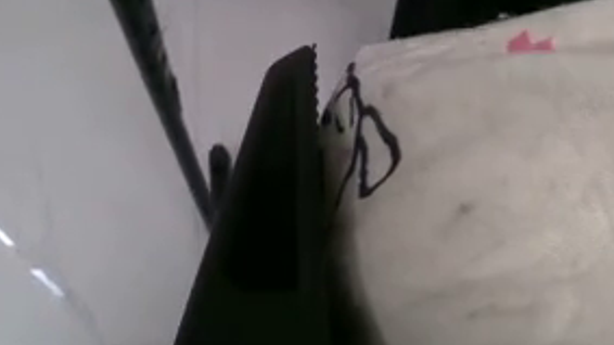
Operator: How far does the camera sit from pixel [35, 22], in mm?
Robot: 1436 mm.
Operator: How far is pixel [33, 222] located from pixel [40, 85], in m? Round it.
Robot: 0.29 m.
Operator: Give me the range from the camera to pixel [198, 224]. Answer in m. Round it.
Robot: 1.24 m.
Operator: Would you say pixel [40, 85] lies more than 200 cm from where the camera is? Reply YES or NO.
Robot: NO.
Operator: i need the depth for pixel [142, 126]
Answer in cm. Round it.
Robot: 133 cm.
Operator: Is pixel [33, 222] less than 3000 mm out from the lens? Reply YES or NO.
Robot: YES.
